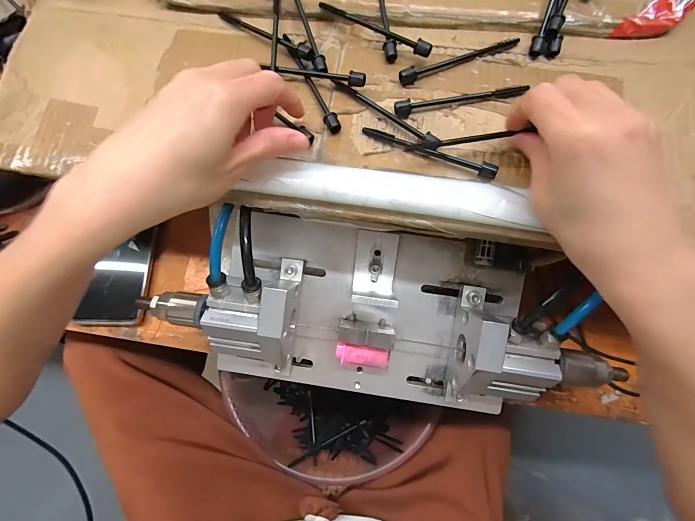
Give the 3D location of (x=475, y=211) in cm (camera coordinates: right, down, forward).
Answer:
(8.5, -3.2, 21.6)

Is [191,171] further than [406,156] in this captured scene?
No

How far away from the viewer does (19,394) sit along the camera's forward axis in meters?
0.22

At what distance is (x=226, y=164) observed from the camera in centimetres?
18.7

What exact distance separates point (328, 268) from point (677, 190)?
0.871ft

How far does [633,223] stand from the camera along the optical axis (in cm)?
16.1

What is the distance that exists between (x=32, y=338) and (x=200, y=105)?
6.86 inches

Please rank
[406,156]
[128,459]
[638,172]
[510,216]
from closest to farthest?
[638,172] < [510,216] < [406,156] < [128,459]

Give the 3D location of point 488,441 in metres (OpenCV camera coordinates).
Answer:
(0.188, 0.242, 0.437)

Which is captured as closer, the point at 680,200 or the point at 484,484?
the point at 680,200

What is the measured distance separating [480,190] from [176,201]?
185 millimetres

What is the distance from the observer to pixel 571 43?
0.844 feet

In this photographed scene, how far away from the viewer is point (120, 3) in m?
0.29

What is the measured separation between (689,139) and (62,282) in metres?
0.41

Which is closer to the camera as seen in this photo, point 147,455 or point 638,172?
point 638,172

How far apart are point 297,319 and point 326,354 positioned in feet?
0.15

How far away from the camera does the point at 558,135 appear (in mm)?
167

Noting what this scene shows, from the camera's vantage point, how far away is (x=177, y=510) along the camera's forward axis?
15.30 inches

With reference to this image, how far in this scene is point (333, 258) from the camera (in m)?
0.31

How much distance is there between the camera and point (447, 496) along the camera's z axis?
1.348ft

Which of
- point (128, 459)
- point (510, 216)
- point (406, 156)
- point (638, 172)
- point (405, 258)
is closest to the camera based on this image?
point (638, 172)

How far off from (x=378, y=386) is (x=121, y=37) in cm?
38.6

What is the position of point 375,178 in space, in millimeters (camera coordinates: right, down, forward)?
(19, -56, 223)
